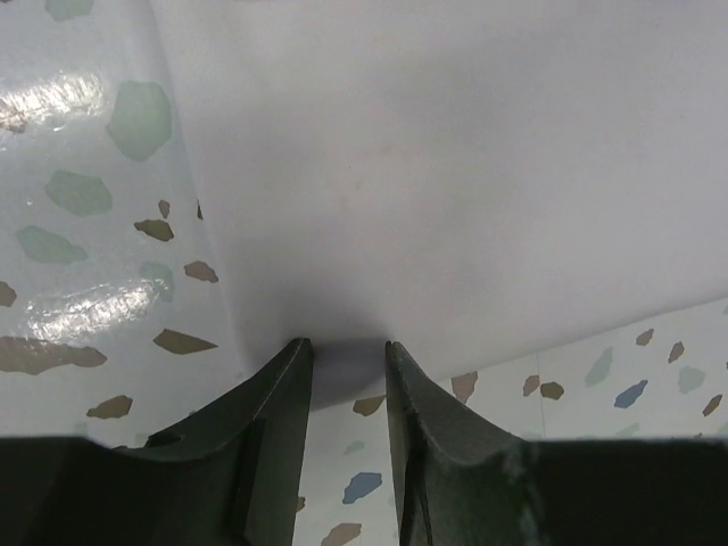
> depth of the point at (620, 324)
(in cm)
Around 19 cm.
> distance from the point at (234, 97) to the point at (510, 193)? (in cm)
Around 9 cm.
> Tell me: the point at (510, 193) or the point at (234, 97), which is nearer the camera?
The point at (234, 97).
